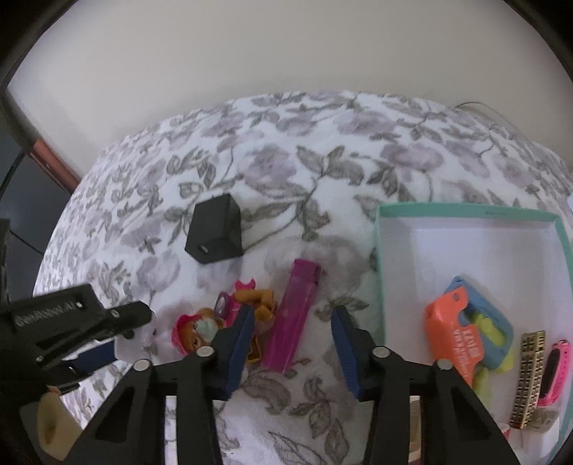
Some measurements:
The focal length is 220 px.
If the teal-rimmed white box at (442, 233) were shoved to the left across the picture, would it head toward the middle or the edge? The middle
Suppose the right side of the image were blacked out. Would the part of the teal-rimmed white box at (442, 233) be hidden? Yes
